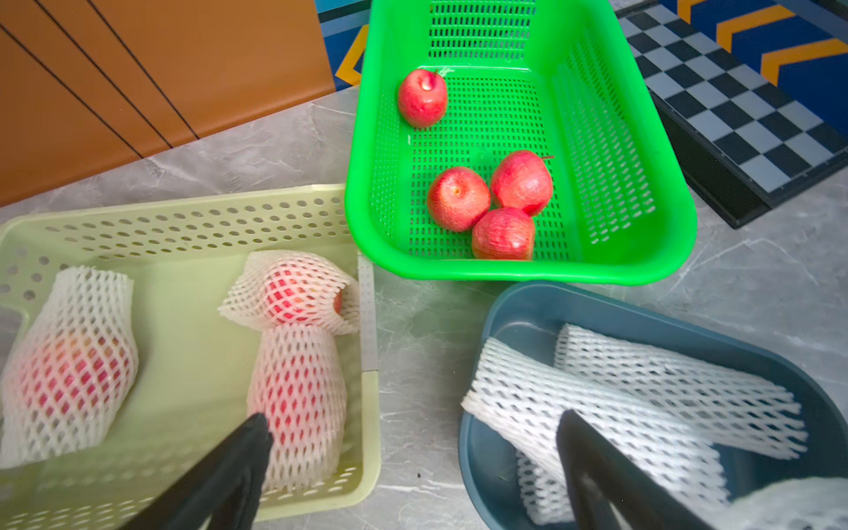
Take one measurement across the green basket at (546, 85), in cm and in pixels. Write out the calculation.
Real size: about 26.8 cm
Edge pixels: (354, 135), (668, 143)
Apparent size = sqrt((668 - 354)^2 + (143 - 135)^2) = 314 px
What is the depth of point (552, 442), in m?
0.188
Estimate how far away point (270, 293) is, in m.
0.233
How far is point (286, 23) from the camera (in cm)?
35.3
